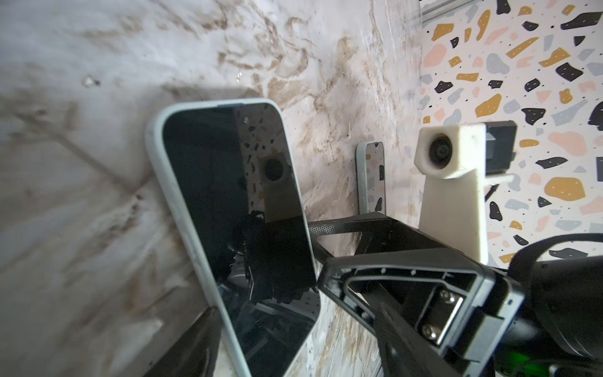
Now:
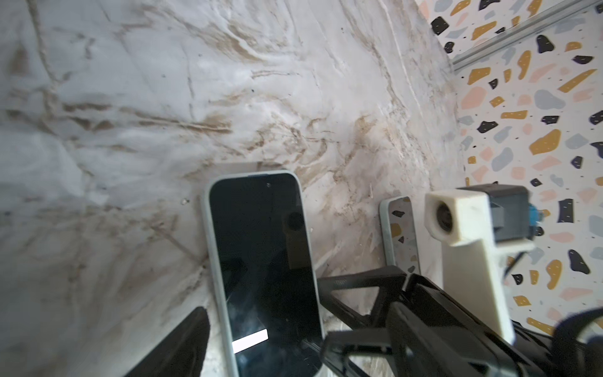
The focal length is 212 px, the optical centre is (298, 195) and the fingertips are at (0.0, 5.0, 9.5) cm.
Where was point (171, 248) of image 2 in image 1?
[71, 160]
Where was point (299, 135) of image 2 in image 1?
[275, 33]
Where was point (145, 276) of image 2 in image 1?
[15, 203]
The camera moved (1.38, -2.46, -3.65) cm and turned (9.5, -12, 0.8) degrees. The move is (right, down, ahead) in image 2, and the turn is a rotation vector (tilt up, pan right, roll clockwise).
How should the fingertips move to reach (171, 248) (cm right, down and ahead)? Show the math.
Same point in image 1: (71, 160)
Lens distortion: small, but non-square pixels can throw off triangulation
Depth ≈ 11.8 cm
Right of the camera ≈ -7.0 cm
Down from the camera ≈ 2.7 cm
From the fingertips = (right, down, depth) − fingertips = (-7.0, 2.7, 11.8) − (0.0, 5.0, 9.5) = (-7.0, -2.3, 2.3) cm
Is that point where the fingertips would close? no
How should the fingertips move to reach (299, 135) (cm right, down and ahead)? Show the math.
Same point in image 1: (275, 33)
Lens distortion: small
Without the rotation = (275, 33) rotated by (-9.5, 12, -0.8) degrees = (318, 83)
Disparity in y = 83 − 135 = -52 px
Pixels from centre = 83 − 195 = -112 px
Depth = (focal length × move down − pixels from centre × move ahead) ÷ disparity = (212 × (-2.46) − (-112) × (-3.65)) ÷ (-52) = (-521.52 − 408.8) ÷ (-52) = -930.32 ÷ (-52) = 17.9 cm
Right of the camera ≈ 0.1 cm
Down from the camera ≈ -4.8 cm
From the fingertips = (right, down, depth) − fingertips = (0.1, -4.8, 17.9) − (0.0, 5.0, 9.5) = (0.1, -9.8, 8.4) cm
Is that point where the fingertips would close? no
